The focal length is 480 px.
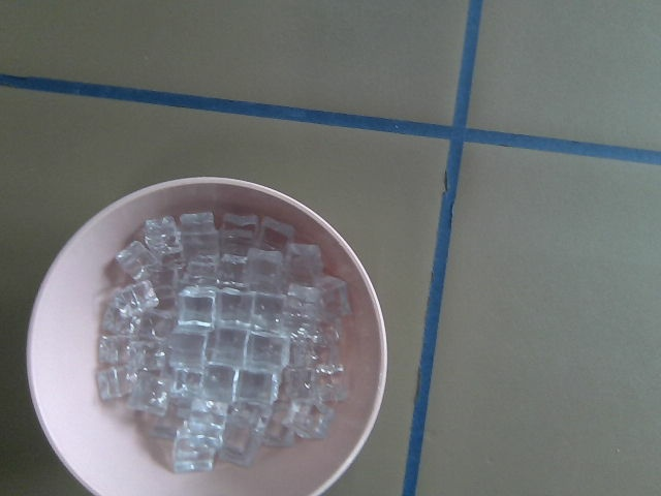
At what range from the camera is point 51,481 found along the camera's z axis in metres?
0.369

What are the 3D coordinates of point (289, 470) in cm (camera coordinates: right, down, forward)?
(-2.7, 14.3, 30.3)

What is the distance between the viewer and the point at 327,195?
14.29 inches

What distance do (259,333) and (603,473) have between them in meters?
0.287

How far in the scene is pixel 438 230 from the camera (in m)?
0.363

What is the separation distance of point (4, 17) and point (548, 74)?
1.368 ft

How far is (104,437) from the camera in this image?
30.2 cm

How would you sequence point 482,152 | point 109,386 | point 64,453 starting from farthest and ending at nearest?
point 482,152, point 109,386, point 64,453

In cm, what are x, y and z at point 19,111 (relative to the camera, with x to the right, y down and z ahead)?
(-24.0, -10.4, 36.5)

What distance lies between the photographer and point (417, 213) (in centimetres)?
36.2

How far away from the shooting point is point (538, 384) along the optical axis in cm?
36.4

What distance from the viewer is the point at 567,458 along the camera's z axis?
365 mm

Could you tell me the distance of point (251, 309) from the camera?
30.9cm

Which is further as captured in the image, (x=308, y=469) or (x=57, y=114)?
(x=57, y=114)

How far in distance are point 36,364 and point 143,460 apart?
92 mm

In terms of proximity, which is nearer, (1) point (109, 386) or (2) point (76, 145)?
(1) point (109, 386)

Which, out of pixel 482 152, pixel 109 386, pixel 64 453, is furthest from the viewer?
pixel 482 152

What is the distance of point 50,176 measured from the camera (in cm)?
36.5

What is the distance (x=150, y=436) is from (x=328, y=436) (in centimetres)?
12.1

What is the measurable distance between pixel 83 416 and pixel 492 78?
1.203 feet

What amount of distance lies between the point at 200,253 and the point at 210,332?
5.2 cm

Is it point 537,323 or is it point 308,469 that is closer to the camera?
point 308,469

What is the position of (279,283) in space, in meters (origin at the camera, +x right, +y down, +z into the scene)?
(-0.034, 0.024, 0.311)
